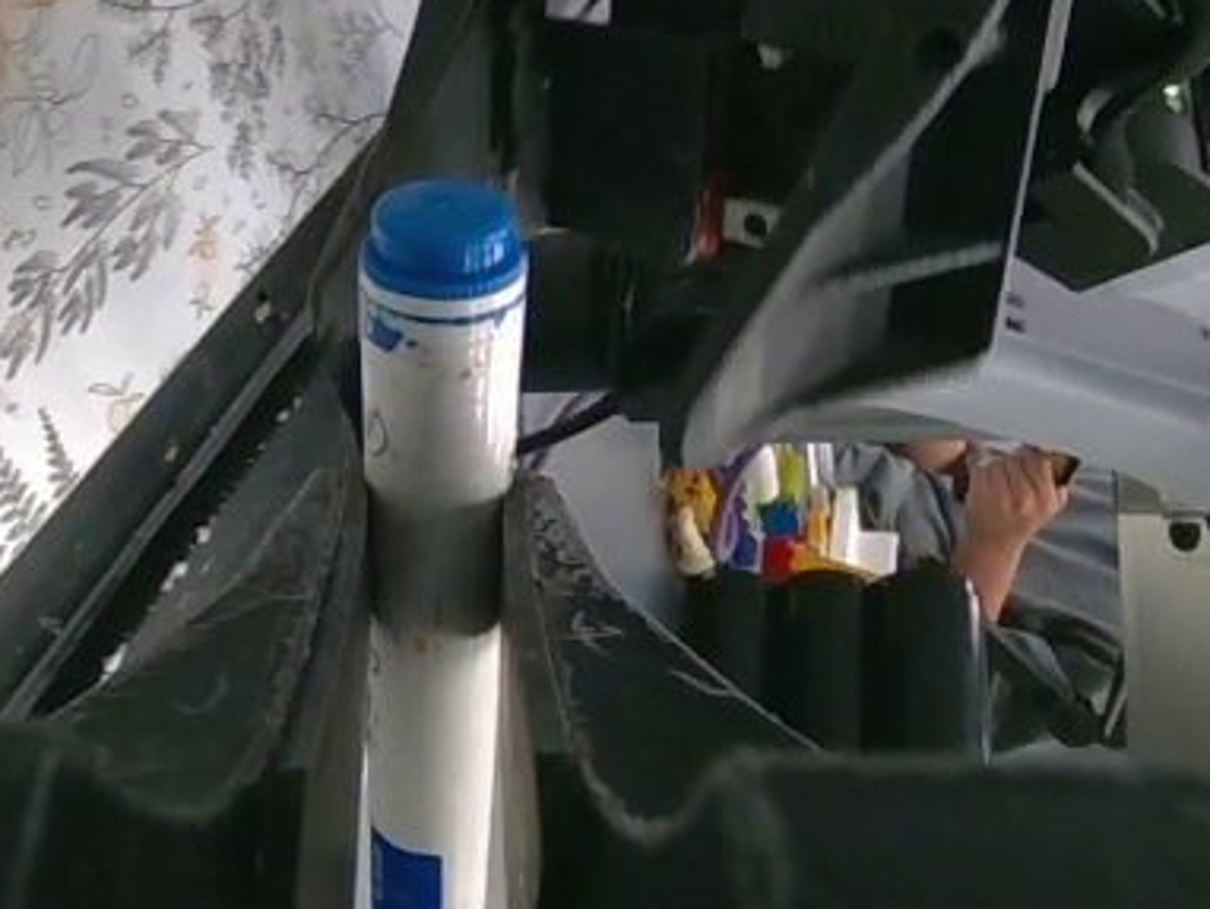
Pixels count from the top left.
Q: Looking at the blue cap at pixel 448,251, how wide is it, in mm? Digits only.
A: 14
